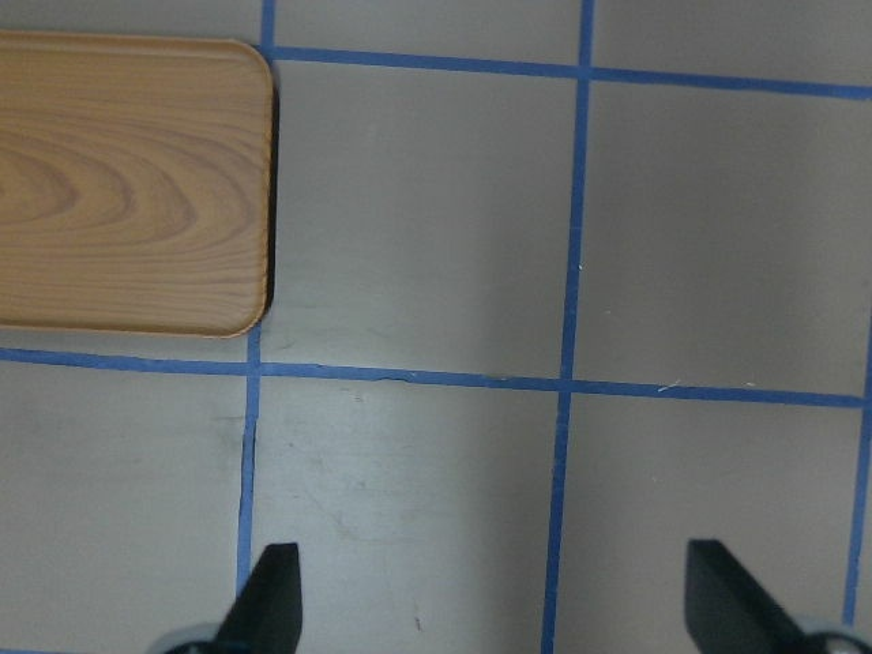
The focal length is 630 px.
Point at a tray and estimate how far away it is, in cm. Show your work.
Position in the image: (138, 136)
Opposite edges: (129, 330), (137, 38)
Size in the image = sqrt((137 - 129)^2 + (330 - 38)^2) = 292 px
True size ≈ 22.1 cm
Depth = focal length * true size / size in the image = 630 * 22.1 / 292 = 47.7 cm
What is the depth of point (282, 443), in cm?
49.0
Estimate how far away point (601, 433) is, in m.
0.494
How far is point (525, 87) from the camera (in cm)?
48.2
